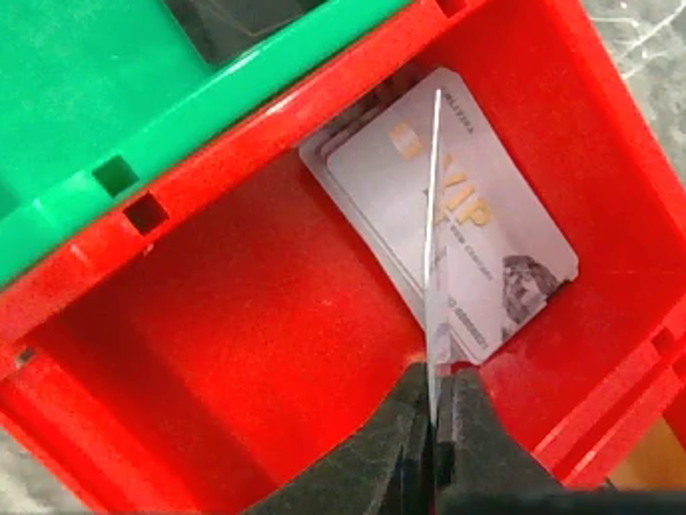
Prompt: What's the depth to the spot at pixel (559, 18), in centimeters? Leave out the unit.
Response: 20.4

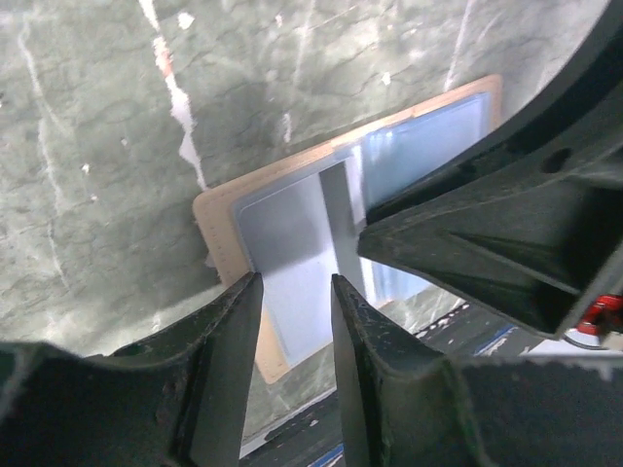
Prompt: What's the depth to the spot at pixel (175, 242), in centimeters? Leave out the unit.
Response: 13.7

